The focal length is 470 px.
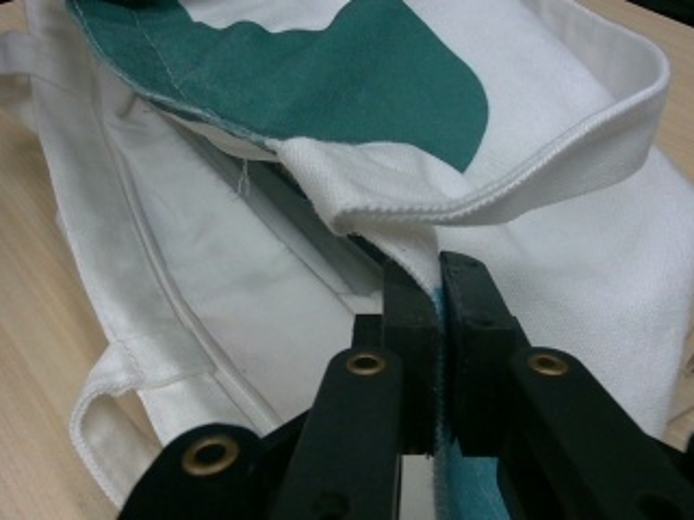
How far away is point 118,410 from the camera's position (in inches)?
6.88

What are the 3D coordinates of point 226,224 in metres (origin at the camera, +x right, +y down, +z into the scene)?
(-0.053, -0.016, 0.217)

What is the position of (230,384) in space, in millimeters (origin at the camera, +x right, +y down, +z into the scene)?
(-41, 44, 172)

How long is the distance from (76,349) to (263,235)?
0.290 ft

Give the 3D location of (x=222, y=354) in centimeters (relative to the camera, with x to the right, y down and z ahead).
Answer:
(-4.6, 3.5, 18.0)

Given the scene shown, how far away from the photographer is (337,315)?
7.30 inches

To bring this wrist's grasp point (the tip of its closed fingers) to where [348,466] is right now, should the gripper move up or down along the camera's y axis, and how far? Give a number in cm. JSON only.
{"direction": "down", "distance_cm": 1.6}

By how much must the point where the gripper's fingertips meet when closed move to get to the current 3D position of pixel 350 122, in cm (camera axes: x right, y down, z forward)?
(-1.8, -5.9, 6.9)

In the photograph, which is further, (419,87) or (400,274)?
(419,87)

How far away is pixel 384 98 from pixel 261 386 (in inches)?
4.71

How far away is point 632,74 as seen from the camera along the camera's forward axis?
17.5cm

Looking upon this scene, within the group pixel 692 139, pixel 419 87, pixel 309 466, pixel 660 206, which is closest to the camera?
pixel 309 466

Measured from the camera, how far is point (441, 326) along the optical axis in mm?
87

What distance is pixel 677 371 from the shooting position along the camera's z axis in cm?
12.6

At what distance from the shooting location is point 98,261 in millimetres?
193

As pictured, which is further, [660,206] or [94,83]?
[94,83]

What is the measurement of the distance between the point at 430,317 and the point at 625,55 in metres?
0.163

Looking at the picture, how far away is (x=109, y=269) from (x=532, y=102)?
0.587 feet

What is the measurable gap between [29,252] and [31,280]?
0.69 inches

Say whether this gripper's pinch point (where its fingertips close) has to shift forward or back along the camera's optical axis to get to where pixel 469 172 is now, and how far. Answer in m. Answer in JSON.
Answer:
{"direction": "forward", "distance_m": 0.058}

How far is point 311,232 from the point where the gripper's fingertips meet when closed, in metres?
0.112

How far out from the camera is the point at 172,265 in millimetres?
205

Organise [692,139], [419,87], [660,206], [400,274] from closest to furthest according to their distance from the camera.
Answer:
[400,274] → [660,206] → [419,87] → [692,139]

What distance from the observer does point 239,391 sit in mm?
170

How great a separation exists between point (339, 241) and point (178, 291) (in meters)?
0.070

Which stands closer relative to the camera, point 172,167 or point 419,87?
point 419,87

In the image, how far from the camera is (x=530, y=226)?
0.518 feet
